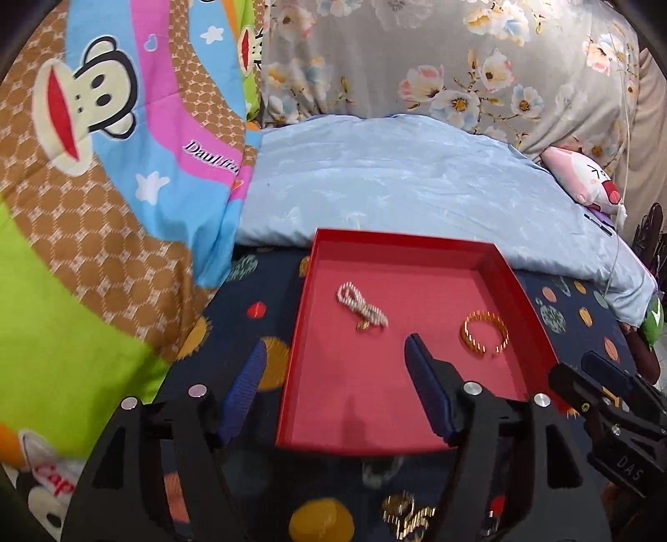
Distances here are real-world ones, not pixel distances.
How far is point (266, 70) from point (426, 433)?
1043 mm

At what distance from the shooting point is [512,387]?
19.2cm

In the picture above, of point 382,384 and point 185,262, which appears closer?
point 382,384

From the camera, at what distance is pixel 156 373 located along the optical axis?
196 millimetres

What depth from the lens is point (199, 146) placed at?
0.372m

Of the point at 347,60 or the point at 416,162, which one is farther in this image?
the point at 347,60

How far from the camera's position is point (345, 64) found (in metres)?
0.734

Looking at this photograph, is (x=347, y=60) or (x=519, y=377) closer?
(x=519, y=377)

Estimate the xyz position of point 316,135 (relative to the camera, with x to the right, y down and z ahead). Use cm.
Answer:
(-5.3, -41.3, 70.5)

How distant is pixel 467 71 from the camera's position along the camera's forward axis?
2.156ft

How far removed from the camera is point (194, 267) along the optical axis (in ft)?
0.888

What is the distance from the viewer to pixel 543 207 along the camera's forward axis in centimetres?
48.5

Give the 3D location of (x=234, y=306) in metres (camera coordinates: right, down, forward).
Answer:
(-0.111, 0.039, 0.269)

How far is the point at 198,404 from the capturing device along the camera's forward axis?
65mm

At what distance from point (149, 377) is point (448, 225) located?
0.424m

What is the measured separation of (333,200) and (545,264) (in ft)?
1.186

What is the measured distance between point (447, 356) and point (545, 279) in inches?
10.49

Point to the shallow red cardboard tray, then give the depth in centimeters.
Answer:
(421, 254), 31.4 centimeters
